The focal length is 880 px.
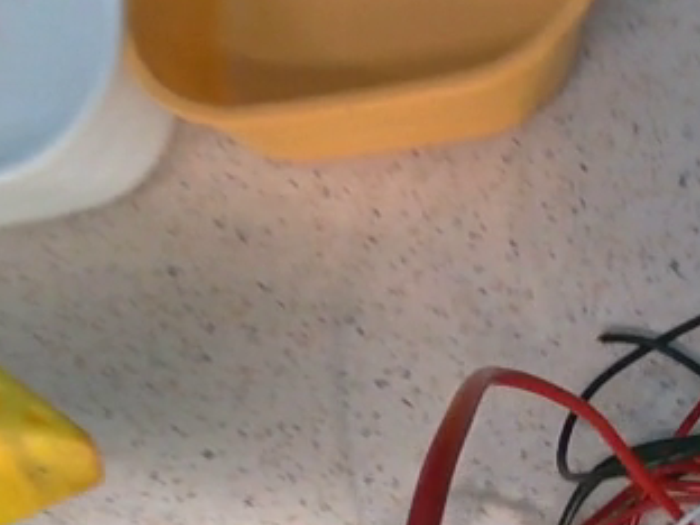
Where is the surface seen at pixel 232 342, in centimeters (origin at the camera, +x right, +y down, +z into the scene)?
(-4.5, 3.1, 33.6)

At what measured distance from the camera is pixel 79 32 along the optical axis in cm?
39.1

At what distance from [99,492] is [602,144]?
228 mm

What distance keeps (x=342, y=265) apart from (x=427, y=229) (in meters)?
0.035

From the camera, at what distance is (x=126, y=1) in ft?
1.004

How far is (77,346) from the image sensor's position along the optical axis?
35.4 centimetres

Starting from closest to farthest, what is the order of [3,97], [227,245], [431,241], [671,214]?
[671,214]
[431,241]
[227,245]
[3,97]

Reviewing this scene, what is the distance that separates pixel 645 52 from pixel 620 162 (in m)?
0.043

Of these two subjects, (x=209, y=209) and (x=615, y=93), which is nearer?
(x=615, y=93)

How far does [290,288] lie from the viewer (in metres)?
0.336

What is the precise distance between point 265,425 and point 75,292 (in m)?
0.101

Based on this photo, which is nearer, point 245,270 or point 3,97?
point 245,270

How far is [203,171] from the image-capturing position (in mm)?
361

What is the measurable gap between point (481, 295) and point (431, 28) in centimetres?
10.8

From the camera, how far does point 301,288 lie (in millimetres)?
335

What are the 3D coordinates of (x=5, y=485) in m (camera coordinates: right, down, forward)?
(-0.078, 0.051, 0.199)

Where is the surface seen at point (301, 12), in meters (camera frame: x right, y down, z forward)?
(-0.019, -0.100, 0.365)

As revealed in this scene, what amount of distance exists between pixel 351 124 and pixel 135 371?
0.428 ft

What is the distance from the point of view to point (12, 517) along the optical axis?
0.674 ft

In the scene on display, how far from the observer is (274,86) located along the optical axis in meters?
0.358

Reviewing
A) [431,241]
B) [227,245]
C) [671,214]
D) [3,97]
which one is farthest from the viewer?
[3,97]

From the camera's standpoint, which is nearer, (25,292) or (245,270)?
(245,270)

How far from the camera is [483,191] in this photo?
326 mm
